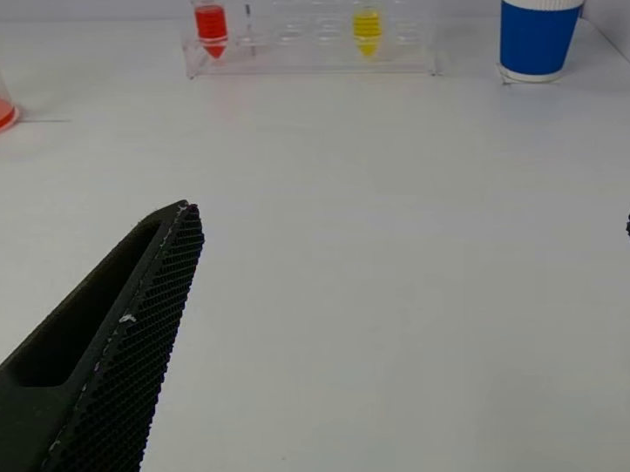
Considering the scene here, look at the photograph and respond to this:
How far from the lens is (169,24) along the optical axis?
673 mm

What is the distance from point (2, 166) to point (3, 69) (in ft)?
0.69

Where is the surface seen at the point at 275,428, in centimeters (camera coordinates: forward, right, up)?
(24.2, -1.6, -8.1)

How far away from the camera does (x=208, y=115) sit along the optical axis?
1.582 feet

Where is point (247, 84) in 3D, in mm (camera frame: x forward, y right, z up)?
(531, -60, 140)

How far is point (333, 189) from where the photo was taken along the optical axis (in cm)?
38.3

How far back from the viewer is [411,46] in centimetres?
54.2

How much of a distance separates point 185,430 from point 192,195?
18.2cm

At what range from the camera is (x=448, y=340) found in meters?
0.27

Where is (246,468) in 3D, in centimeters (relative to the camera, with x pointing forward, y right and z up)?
(22.8, -2.7, -9.2)

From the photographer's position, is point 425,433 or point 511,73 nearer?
point 425,433

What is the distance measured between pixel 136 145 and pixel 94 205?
0.261ft

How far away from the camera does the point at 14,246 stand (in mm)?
357

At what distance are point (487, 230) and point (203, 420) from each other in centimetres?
19.4

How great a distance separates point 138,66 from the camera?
1.888 feet

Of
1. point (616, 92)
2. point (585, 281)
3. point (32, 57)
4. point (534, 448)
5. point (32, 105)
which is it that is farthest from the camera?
point (32, 57)

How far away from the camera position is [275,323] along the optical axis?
11.43 inches

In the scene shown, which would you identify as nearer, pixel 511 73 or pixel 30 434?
pixel 30 434

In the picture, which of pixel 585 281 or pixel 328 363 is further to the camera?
pixel 585 281

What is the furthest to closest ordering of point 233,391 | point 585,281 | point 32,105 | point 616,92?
point 32,105
point 616,92
point 585,281
point 233,391

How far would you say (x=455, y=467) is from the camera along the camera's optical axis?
21.9 cm

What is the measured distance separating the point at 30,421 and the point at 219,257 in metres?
0.26

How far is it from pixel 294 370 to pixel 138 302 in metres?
0.18
